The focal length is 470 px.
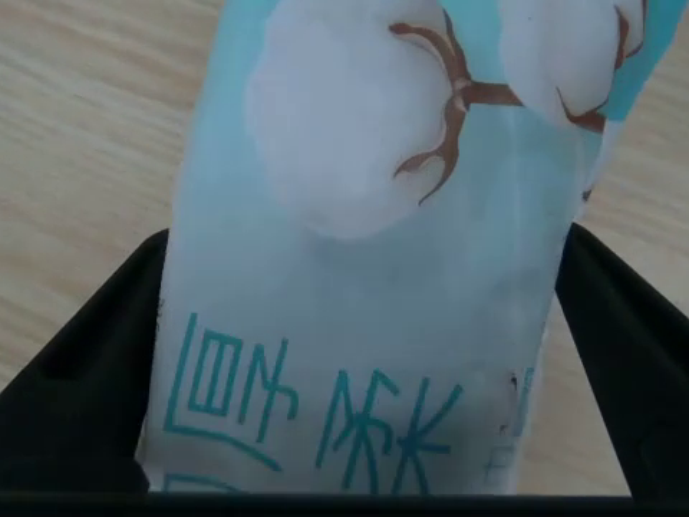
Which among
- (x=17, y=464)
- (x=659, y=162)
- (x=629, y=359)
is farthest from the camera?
(x=659, y=162)

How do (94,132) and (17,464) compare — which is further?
(94,132)

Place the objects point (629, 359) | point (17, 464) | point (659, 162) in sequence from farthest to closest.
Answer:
point (659, 162), point (629, 359), point (17, 464)

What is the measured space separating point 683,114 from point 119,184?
0.19 metres

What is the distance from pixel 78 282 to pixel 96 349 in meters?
0.10

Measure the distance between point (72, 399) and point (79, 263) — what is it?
109 mm

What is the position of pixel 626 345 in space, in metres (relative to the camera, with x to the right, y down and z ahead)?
(0.052, 0.016, 0.087)

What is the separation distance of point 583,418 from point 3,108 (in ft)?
0.75

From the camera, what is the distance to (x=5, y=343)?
166mm

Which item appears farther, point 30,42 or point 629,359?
point 30,42

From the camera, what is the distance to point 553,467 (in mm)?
155

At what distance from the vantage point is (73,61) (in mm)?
164

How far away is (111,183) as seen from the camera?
0.16 metres

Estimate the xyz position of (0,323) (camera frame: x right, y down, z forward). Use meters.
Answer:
(-0.125, 0.024, 0.166)

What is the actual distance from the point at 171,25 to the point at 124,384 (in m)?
0.14

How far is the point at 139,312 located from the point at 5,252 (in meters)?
0.12

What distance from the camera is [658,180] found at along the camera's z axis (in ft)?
0.50

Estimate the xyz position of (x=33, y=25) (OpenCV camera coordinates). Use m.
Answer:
(-0.113, -0.085, 0.166)

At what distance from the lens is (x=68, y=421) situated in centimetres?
6.8

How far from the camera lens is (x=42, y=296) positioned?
6.49 inches

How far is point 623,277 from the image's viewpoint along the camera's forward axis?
0.10 metres

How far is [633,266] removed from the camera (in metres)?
0.15
